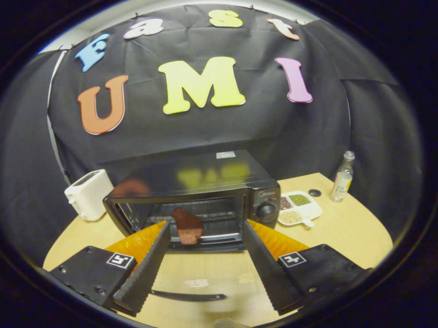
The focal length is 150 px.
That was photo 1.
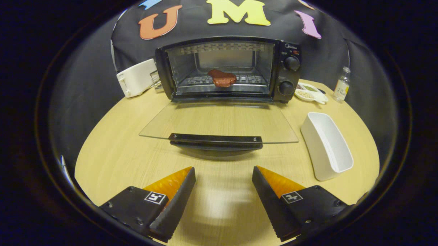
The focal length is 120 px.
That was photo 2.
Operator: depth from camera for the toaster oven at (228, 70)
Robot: Approx. 41.9cm.
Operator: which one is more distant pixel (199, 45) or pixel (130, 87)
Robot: Pixel (130, 87).
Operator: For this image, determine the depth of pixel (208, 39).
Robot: Approx. 18.1cm.
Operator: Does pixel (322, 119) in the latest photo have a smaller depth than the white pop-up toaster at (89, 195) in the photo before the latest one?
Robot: Yes.
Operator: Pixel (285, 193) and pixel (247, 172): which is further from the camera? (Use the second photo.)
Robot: Pixel (247, 172).
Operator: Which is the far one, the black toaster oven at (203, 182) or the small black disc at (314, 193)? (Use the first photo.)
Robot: The small black disc.
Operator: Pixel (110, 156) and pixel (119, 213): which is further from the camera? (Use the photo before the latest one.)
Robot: Pixel (110, 156).
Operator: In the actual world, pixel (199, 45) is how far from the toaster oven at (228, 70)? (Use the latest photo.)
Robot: Approx. 22.7cm.
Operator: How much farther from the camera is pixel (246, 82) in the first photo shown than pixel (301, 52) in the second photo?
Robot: 37.8cm.
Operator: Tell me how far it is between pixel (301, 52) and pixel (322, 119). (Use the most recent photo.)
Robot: Approx. 18.8cm.
